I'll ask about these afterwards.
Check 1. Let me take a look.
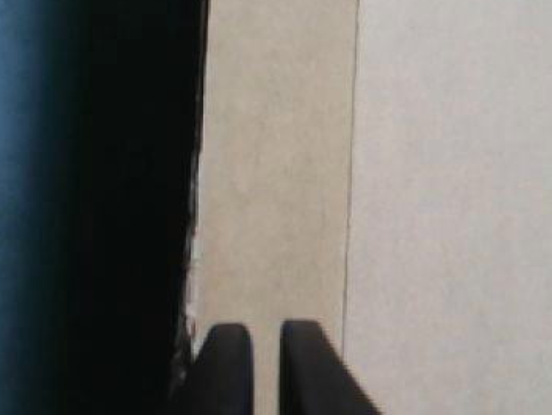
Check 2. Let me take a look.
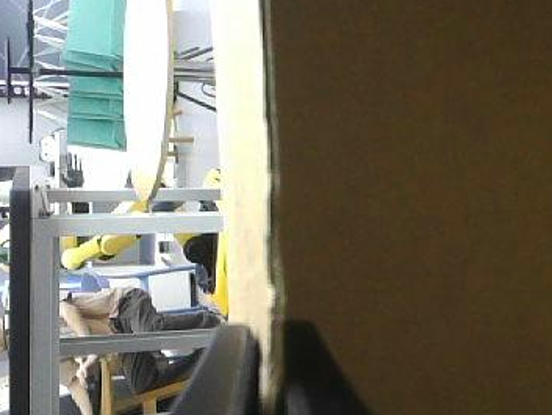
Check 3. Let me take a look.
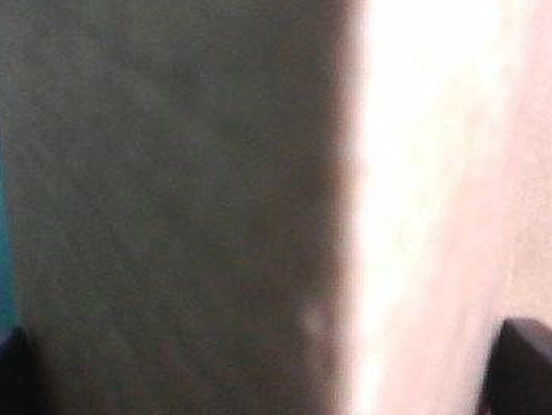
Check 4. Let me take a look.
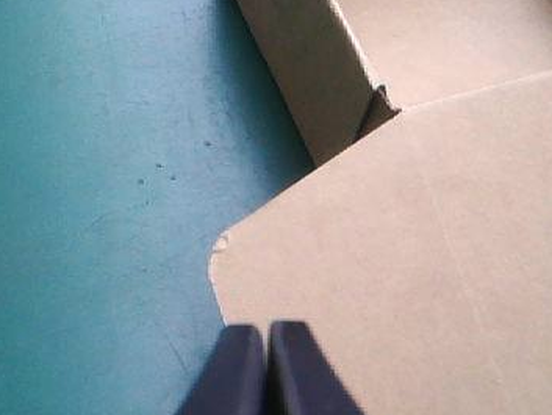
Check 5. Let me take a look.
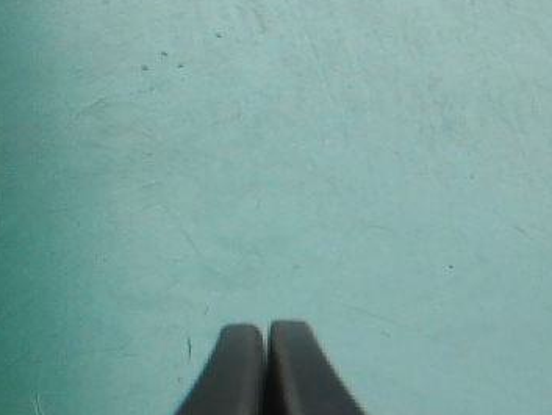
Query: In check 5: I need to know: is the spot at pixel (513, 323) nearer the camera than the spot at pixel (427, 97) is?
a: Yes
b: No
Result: a
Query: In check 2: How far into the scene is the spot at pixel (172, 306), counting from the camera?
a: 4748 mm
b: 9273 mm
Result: a
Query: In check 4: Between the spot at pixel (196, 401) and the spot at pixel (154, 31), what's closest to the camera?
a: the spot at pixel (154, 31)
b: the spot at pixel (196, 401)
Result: b
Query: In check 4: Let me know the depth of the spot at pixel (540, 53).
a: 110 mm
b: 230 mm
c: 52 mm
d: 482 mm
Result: d
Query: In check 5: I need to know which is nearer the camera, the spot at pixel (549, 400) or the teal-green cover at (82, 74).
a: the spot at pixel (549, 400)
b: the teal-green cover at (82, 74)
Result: a
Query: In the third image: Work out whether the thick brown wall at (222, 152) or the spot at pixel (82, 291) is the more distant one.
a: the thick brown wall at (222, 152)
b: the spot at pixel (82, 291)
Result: b
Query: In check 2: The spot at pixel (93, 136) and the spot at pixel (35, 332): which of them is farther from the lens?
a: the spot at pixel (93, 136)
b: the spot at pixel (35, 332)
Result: a
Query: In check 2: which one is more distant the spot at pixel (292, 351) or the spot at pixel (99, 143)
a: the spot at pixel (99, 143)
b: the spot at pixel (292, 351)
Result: a
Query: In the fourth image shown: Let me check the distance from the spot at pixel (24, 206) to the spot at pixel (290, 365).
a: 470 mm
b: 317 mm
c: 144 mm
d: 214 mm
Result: b
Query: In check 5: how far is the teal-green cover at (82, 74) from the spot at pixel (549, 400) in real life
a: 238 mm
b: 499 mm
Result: a
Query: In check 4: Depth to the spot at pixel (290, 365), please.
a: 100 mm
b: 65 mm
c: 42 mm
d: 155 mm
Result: a
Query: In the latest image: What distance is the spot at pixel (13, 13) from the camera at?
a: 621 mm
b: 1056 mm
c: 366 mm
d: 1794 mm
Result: c
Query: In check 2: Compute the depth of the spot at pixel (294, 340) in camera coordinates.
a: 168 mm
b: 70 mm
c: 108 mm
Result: c
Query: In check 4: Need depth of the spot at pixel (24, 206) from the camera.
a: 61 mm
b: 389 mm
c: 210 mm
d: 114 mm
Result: b
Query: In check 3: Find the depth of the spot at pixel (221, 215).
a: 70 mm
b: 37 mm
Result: a
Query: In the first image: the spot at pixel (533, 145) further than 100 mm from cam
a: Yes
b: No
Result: a
